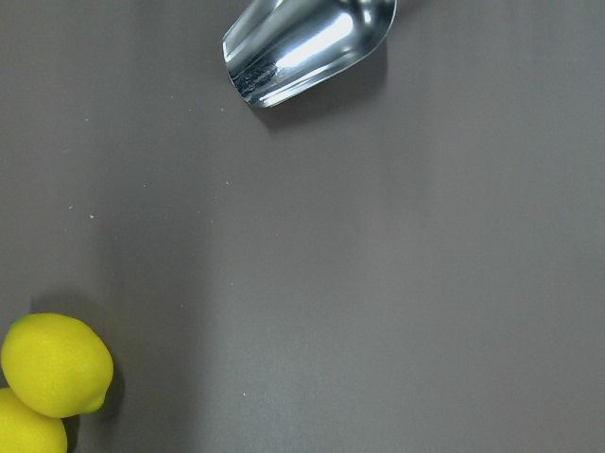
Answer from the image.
Estimate how far from the lens pixel (80, 326) is. Report lengths in m. Leave out the unit. Answer: 0.341
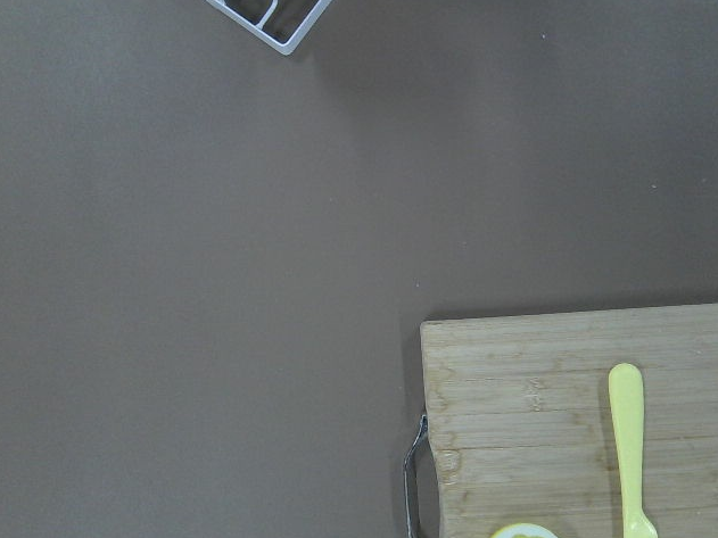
Estimate how far from the lens pixel (514, 337) is. Report lengths in m. Leave out the unit. Answer: 0.357
